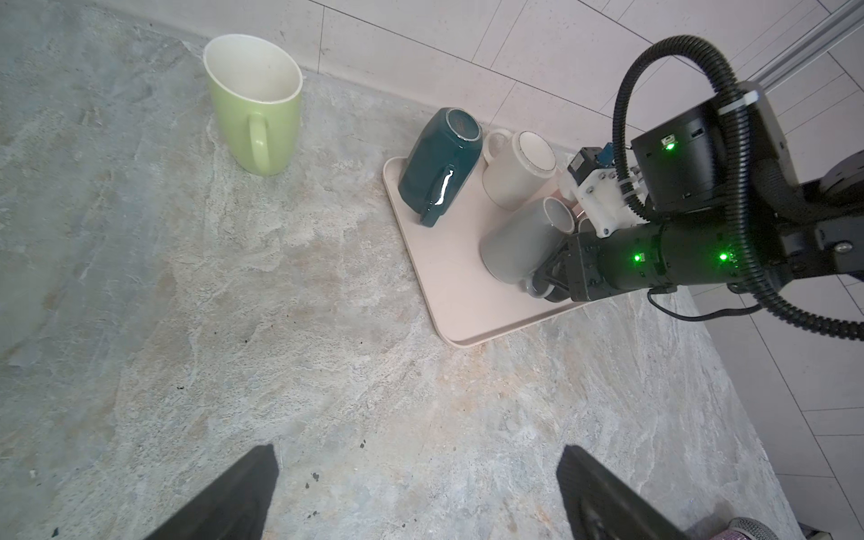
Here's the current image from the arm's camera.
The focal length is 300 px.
<question>Seen from the wrist camera, should the robot steer its gripper left or right to approach the grey mug?</question>
<answer>right</answer>
<question>If I widen the canvas only on the side where the grey mug lies relative to the gripper, do I extend the left or right edge?</question>
<answer>right</answer>
